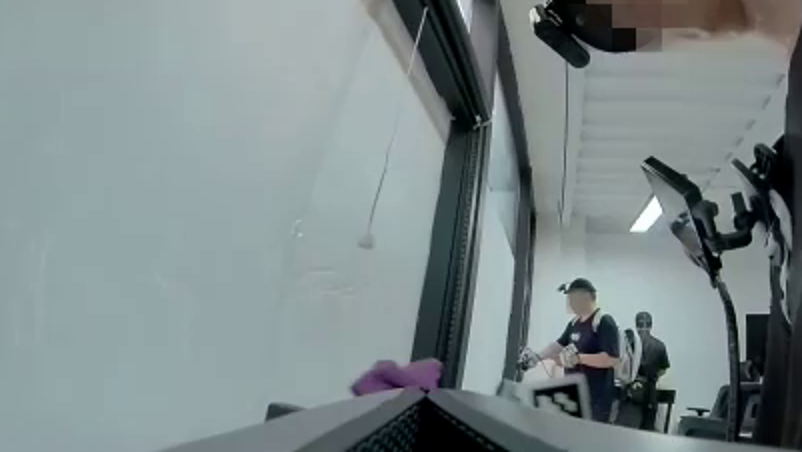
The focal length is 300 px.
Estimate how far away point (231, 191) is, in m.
0.263
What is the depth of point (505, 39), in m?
1.672
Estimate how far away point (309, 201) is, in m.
0.365
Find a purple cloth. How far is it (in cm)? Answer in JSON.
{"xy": [387, 377], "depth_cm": 29.6}
